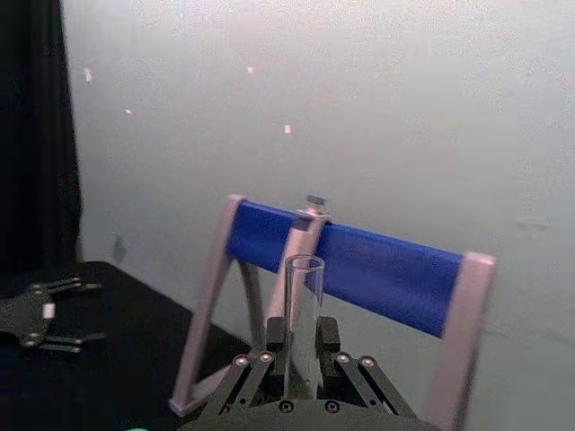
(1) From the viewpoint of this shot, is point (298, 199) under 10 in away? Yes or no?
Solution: No.
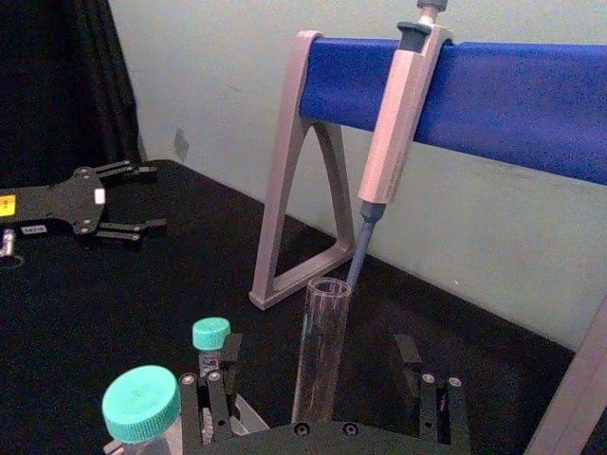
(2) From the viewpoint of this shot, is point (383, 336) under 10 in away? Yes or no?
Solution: No.
